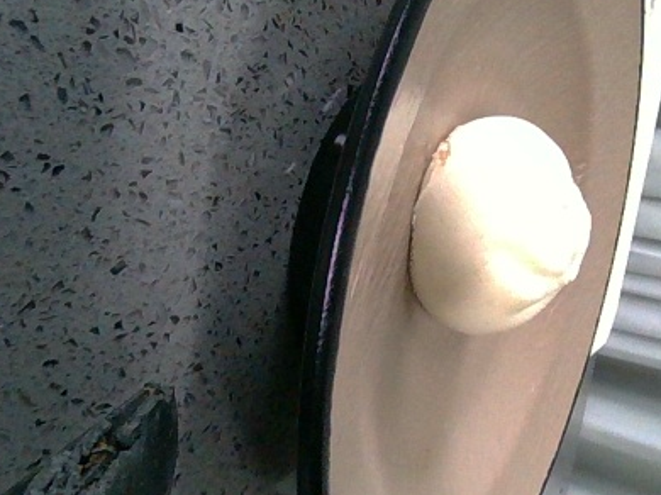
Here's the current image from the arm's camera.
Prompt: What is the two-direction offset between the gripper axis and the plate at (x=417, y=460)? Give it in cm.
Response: Move 0.2cm to the right and 8.8cm down.

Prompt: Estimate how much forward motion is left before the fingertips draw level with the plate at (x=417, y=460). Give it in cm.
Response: 7.2cm along the approach axis.

